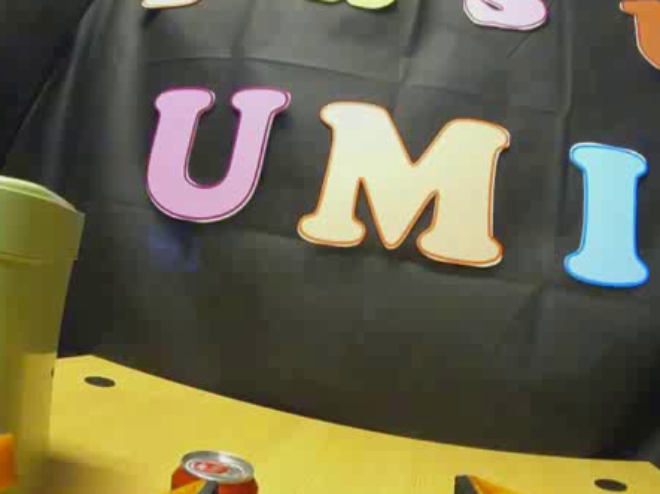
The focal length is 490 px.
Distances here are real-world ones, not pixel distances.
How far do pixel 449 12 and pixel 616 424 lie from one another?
1.012 m

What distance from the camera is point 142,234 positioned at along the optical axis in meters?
0.910

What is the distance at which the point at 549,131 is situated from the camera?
0.816 meters

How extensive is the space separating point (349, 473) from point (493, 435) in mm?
323

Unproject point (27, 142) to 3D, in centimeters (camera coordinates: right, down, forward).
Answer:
(-71.6, -29.4, 93.8)

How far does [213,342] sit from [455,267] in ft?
1.523

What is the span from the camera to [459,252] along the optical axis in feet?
2.608

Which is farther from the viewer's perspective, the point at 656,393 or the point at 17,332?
the point at 656,393

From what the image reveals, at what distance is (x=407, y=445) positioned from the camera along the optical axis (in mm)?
695

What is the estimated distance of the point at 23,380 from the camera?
0.274 m

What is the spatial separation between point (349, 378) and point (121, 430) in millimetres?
402

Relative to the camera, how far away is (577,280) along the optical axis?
747 mm

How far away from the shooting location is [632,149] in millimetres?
775

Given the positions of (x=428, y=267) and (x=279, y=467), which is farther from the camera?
(x=428, y=267)

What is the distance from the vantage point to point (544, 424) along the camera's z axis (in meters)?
0.712

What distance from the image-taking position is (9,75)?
0.871 meters

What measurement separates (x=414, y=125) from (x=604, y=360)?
59.7 centimetres

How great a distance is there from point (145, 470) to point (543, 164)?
83.2cm

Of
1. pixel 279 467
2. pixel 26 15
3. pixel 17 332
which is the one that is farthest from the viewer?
pixel 26 15

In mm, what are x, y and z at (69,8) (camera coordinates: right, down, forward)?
(-677, -718, 948)

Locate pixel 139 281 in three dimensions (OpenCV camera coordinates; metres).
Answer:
(-0.383, 0.075, 0.898)

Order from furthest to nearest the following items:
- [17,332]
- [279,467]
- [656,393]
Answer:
[656,393], [279,467], [17,332]

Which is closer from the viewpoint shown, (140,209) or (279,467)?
(279,467)
